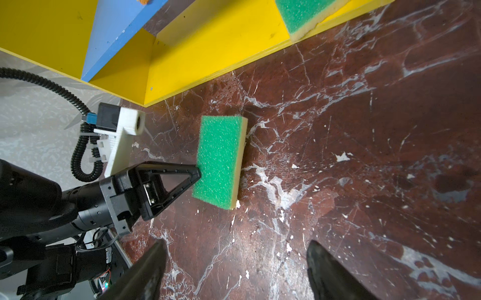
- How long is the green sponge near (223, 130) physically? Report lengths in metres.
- Maybe 0.114 m.
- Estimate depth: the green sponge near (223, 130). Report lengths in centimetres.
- About 23.2 cm.
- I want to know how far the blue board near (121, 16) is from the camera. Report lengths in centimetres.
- 24.7 cm, roughly.
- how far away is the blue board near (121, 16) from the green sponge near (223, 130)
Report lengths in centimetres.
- Around 21.9 cm, point to point.
